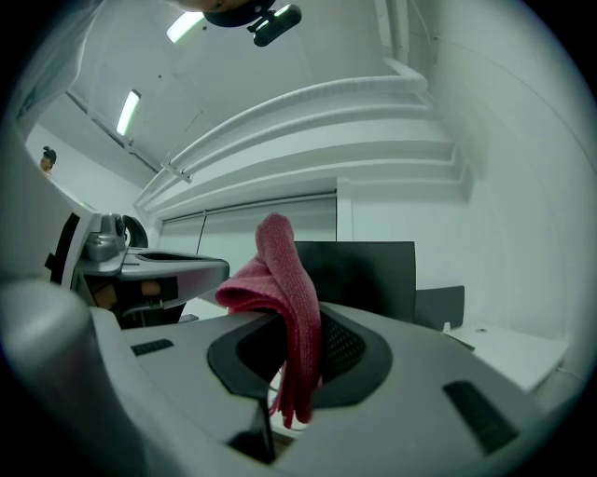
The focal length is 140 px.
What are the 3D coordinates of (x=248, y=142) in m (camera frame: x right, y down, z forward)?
(-0.411, -0.723, 0.946)

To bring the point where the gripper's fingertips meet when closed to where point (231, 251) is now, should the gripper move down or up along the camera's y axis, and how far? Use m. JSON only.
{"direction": "down", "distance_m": 0.124}

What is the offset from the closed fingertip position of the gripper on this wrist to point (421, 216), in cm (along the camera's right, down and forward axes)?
(76.1, -16.6, 61.8)

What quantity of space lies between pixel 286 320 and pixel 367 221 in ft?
2.875

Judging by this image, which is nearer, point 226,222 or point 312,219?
point 312,219

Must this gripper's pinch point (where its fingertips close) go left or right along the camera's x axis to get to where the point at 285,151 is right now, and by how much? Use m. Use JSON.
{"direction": "left", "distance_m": 0.124}

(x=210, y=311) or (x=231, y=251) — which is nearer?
(x=210, y=311)

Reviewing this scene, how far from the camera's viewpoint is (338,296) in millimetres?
467

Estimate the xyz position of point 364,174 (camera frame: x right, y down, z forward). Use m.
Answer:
(0.458, -0.436, 0.929)

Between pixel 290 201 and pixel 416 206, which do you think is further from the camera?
pixel 290 201

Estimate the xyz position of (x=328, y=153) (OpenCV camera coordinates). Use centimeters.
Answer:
(21.4, -63.1, 99.2)

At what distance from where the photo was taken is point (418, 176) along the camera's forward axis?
78.7 centimetres

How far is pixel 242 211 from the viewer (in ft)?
4.982

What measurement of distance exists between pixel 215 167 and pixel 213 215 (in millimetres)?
641

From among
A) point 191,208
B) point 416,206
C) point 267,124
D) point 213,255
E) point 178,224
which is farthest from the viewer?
point 178,224

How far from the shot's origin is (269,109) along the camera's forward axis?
697mm

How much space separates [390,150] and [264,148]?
43.28 inches

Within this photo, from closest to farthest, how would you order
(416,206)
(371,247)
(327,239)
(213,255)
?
(371,247) → (416,206) → (327,239) → (213,255)

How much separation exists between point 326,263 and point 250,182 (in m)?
1.163

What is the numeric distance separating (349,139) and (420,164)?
57.1 cm

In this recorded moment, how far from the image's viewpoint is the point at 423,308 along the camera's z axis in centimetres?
55.7

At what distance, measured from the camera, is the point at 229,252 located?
1.413 metres

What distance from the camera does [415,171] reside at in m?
0.800

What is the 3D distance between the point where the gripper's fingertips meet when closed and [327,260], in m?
0.417

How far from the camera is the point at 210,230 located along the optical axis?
165.4 cm

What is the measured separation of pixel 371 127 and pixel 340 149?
0.325 meters

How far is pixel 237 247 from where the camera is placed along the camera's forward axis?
139.0 cm
